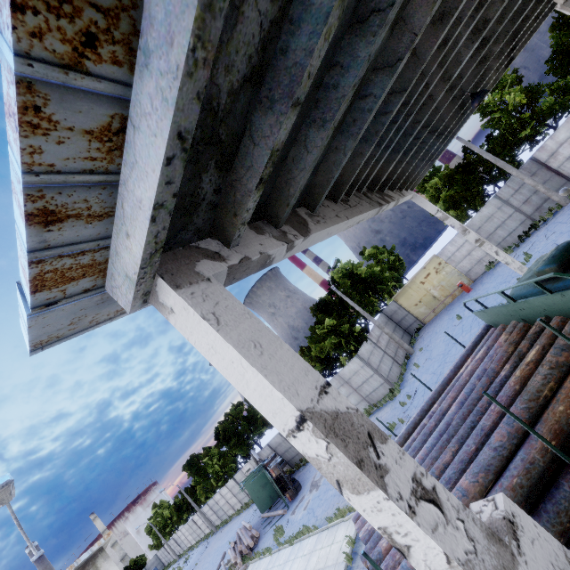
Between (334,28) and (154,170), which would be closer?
(154,170)

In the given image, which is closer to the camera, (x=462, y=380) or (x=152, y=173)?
(x=152, y=173)

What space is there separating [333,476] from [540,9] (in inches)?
542

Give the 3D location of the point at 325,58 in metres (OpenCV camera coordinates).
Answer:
(0.36, -2.04, 2.56)

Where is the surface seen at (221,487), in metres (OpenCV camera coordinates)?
(-9.43, 29.99, 42.19)

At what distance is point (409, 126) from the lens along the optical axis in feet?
24.1

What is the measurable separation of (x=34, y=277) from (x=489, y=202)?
27.3m

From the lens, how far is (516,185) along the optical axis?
2084 cm

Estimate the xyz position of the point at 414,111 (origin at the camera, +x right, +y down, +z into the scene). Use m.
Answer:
(2.86, -3.83, 6.30)

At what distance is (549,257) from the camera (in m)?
6.19

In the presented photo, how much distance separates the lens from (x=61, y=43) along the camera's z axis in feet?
3.51

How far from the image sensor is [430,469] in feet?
17.4

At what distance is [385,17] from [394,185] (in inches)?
325

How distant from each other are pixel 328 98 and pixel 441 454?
20.2 ft

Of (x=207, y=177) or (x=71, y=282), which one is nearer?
(x=71, y=282)

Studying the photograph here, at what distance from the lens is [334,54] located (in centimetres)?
265

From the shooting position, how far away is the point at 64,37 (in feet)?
3.50

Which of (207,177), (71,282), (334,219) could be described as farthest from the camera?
(334,219)

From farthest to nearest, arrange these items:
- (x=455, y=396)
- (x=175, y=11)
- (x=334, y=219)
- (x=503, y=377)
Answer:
(x=455, y=396), (x=503, y=377), (x=334, y=219), (x=175, y=11)

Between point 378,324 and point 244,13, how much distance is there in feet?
83.1

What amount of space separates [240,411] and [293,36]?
43136 mm

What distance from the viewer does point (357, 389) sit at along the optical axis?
23297 millimetres

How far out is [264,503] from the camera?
2670cm
